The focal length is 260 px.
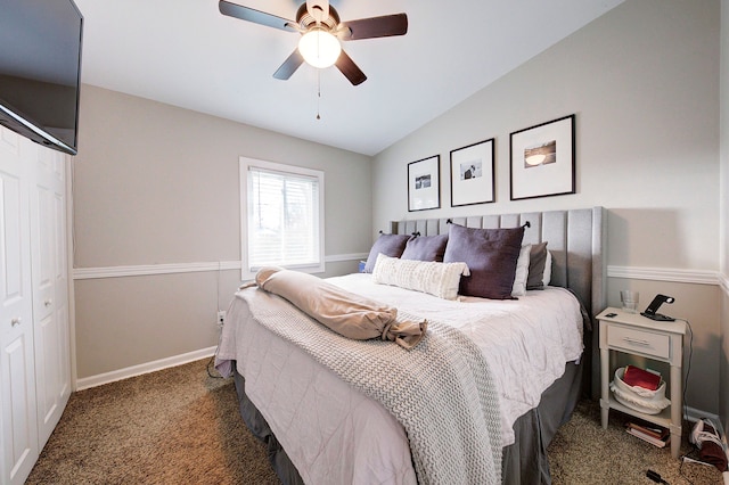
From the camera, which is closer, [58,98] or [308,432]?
[308,432]

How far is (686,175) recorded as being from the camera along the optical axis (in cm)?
164

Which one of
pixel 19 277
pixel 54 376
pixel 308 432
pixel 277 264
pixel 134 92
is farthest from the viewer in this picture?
pixel 277 264

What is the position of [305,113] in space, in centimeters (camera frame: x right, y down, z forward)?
(-61, -135, 275)

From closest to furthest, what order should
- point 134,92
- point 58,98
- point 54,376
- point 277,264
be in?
point 58,98 → point 54,376 → point 134,92 → point 277,264

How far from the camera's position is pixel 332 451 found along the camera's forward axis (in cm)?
74

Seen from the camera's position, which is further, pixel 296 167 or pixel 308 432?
pixel 296 167

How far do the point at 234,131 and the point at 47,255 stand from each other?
1.83 metres

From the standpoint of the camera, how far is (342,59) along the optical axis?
1.69 meters

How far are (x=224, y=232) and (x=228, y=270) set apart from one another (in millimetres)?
400

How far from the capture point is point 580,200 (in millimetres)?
2061

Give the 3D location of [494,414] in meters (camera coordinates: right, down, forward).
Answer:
(0.45, 0.60, 0.91)

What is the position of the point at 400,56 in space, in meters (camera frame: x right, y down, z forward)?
(0.29, -1.48, 2.10)

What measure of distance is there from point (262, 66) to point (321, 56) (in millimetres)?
845

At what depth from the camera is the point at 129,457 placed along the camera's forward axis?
1.45 meters

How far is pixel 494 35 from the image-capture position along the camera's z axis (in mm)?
1972

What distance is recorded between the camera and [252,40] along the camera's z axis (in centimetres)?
185

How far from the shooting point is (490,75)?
2.44 meters

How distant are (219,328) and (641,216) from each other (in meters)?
3.68

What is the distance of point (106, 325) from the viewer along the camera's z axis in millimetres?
2209

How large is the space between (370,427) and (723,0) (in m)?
2.80

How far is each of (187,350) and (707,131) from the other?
4.25 meters

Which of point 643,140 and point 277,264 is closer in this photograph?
point 643,140
